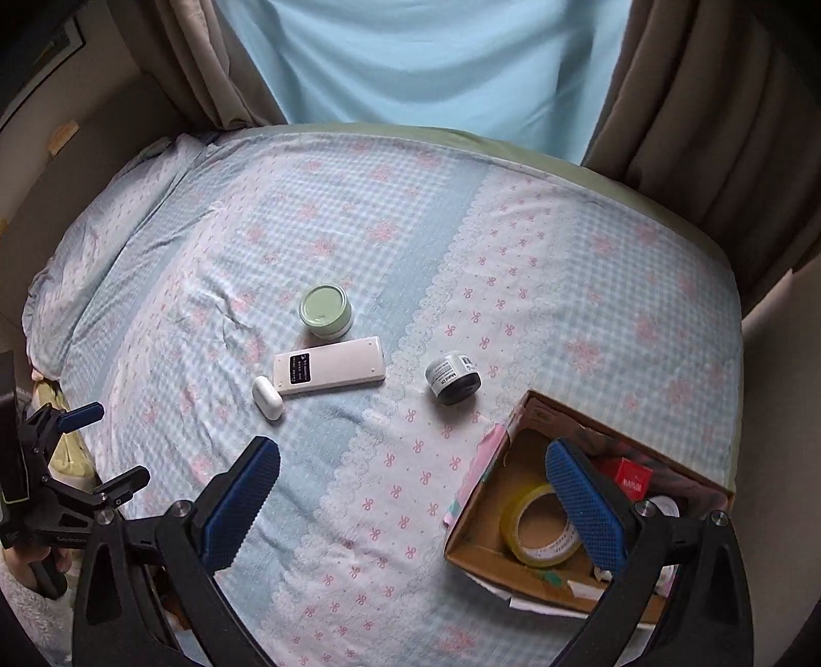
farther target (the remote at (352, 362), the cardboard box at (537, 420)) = The remote
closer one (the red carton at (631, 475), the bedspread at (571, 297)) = The red carton
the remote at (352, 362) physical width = 0.057m
